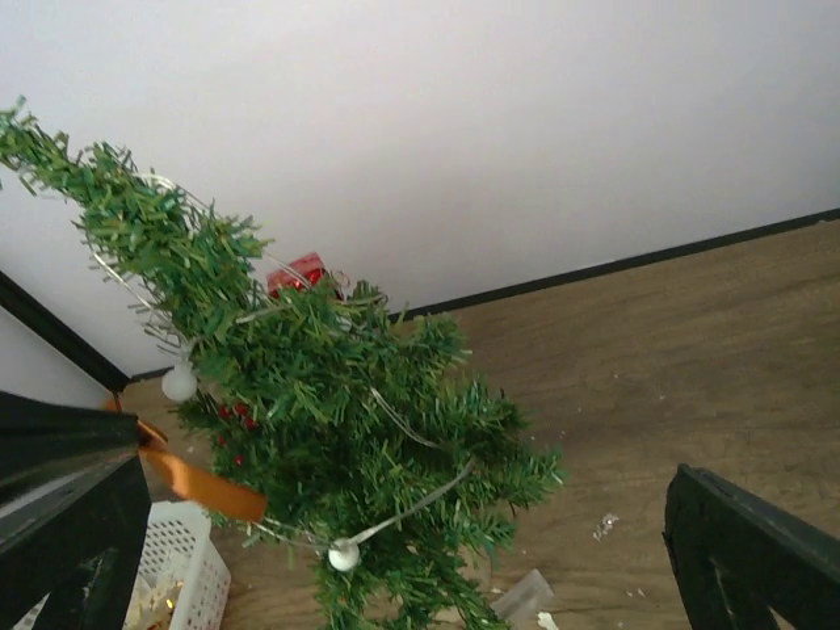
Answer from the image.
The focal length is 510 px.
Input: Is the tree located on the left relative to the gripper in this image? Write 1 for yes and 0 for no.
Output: 1
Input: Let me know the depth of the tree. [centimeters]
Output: Approximately 28.4 cm
